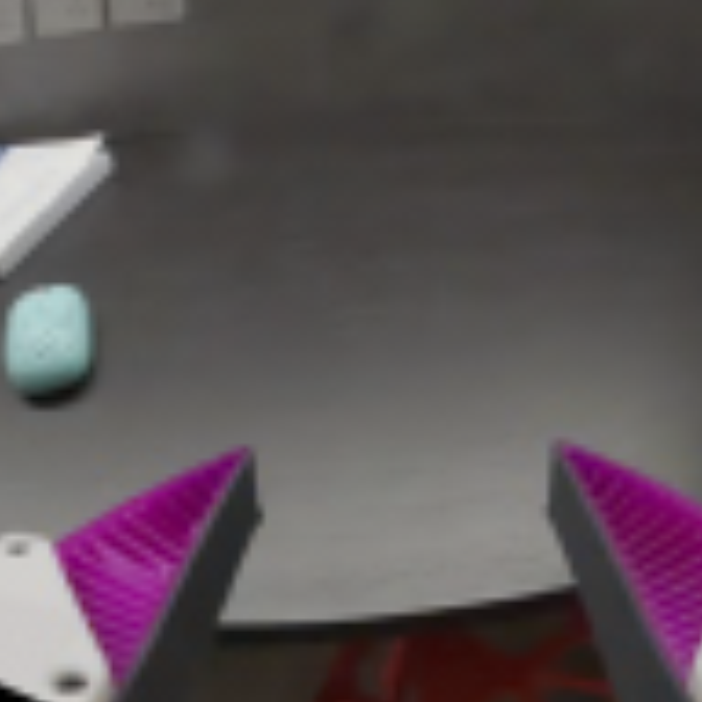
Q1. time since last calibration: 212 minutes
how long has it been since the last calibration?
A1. it's been 212 minutes since the last calibration.

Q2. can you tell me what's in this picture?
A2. a gripper with two magenta ribbed fingers is open over a dark grey table, with a rounded pale teal object and part of a white object on the left.

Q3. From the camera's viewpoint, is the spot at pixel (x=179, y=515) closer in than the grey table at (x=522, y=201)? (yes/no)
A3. Yes

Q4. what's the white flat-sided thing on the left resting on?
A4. it's resting on the dark grey table.

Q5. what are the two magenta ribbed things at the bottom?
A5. the gripper's fingers

